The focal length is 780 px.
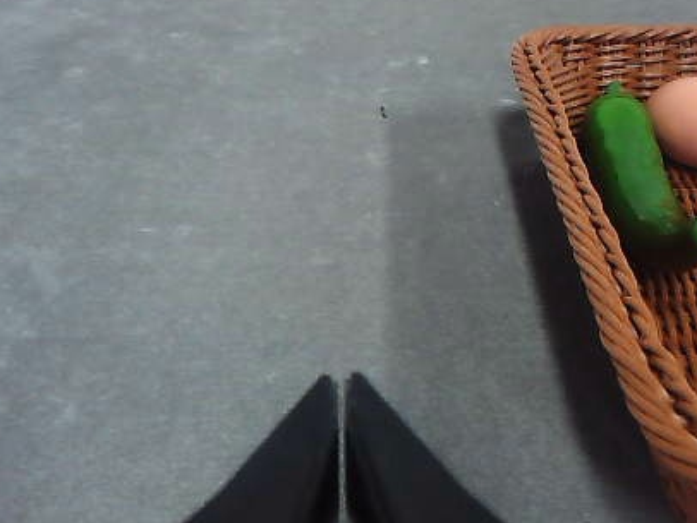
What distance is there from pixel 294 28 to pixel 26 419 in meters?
0.400

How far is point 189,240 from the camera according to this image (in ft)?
1.200

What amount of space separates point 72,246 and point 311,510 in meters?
0.301

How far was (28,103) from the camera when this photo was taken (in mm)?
489

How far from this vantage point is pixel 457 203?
389 mm

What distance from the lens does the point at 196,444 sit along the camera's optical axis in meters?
0.270

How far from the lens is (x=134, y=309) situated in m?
0.327

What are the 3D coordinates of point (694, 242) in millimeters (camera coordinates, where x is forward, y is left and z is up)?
(256, -113, 6)

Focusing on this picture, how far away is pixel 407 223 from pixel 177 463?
16.4 centimetres

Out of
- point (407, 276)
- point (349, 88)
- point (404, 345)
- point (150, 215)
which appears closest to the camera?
point (404, 345)

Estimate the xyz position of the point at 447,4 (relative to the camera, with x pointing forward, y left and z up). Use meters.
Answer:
(0.633, -0.082, 0.213)

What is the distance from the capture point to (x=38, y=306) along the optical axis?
33.0 centimetres

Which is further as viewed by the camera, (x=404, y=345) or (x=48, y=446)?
(x=404, y=345)

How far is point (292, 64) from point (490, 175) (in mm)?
193

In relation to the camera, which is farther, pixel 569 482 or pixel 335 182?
pixel 335 182

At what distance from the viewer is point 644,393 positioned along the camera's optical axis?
203mm

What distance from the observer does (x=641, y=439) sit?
0.882 ft

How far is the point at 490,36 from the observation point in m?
0.572

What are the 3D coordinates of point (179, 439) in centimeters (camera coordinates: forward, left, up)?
(27.2, 5.8, -6.1)

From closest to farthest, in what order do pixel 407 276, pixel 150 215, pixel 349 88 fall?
1. pixel 407 276
2. pixel 150 215
3. pixel 349 88

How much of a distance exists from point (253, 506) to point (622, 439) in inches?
8.41

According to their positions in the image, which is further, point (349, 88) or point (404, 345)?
point (349, 88)

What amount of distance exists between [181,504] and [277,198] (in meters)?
0.182
